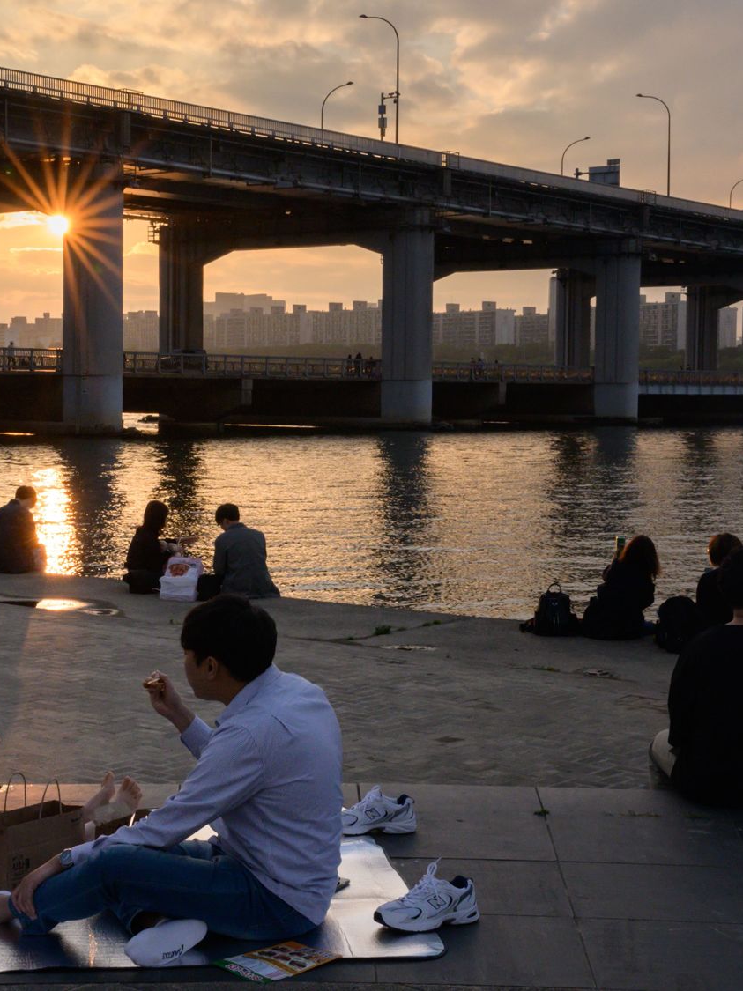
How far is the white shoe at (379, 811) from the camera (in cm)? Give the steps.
Edge pixels: (341, 816), (416, 814)
Actual size parallel to the image plane ≈ 37.8 cm
Apparent size = √((416 − 341)² + (816 − 814)²) = 75 px
Focal length ≈ 1440 px
Distance = focal length × actual size / apparent size = 1440 × 37.8 / 75 = 725.8 cm
